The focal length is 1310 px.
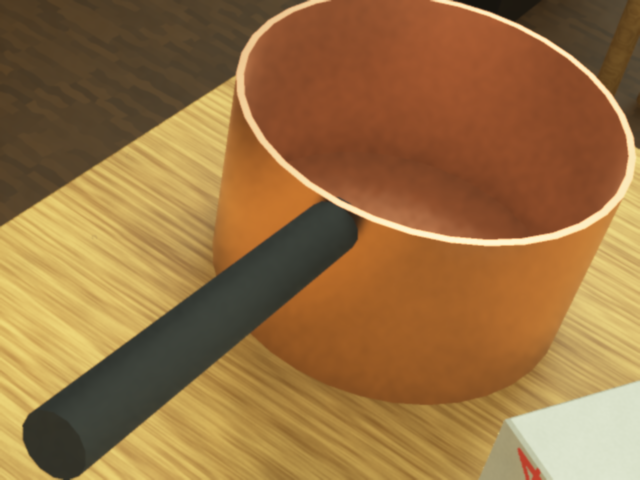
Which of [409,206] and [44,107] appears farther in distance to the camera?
[44,107]

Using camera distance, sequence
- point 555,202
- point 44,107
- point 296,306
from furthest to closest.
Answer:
point 44,107 > point 555,202 > point 296,306

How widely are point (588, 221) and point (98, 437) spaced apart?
23.1 centimetres

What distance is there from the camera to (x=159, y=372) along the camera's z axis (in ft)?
1.263

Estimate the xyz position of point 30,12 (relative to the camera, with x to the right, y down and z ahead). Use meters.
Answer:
(-0.416, -0.327, 1.887)

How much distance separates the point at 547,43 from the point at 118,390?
0.309 metres

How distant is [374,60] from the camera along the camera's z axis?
62.8cm

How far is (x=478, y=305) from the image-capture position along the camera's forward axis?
512 mm

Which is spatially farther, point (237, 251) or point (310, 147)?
point (310, 147)

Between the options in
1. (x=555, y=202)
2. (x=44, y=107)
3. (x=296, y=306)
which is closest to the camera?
(x=296, y=306)

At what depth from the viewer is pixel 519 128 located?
2.063 feet

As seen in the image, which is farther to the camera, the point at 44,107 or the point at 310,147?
the point at 44,107

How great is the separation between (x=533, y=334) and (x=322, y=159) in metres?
0.160

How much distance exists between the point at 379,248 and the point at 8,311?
16.4cm

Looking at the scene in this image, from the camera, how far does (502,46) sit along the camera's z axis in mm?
614

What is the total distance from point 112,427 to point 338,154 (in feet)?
1.039

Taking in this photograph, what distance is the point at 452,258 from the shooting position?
0.491m

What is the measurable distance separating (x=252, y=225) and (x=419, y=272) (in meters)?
0.076

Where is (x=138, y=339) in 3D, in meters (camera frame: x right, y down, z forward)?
(-0.054, 0.030, 0.393)

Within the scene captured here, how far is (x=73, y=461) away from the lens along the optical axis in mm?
359

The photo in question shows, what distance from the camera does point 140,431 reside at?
1.687 ft

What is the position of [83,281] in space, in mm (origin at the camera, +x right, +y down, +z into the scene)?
(-102, 18, 568)

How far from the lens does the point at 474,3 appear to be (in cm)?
202.6
